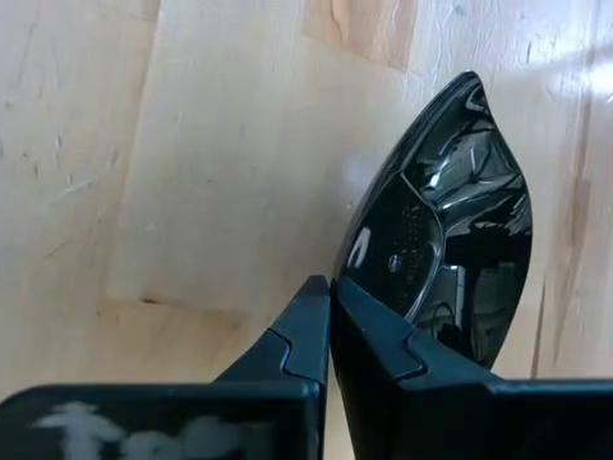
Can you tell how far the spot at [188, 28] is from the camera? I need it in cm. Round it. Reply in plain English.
12 cm, roughly.
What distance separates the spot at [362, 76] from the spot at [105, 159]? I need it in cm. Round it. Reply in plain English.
About 9 cm apart.
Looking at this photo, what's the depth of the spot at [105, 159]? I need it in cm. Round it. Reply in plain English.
11 cm from the camera.
